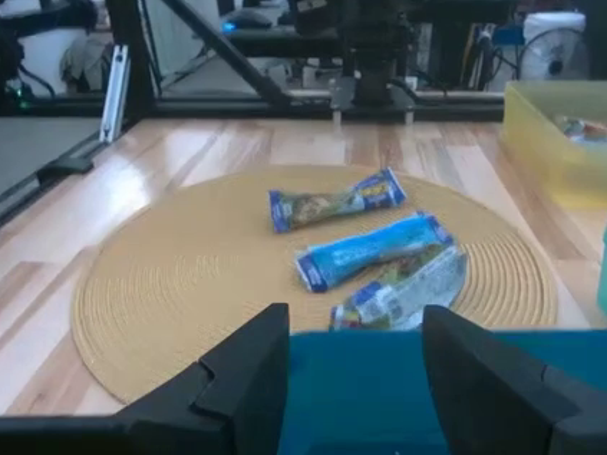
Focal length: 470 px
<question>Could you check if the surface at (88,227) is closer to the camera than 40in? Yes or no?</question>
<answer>Yes.</answer>
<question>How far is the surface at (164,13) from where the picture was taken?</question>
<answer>717mm.</answer>
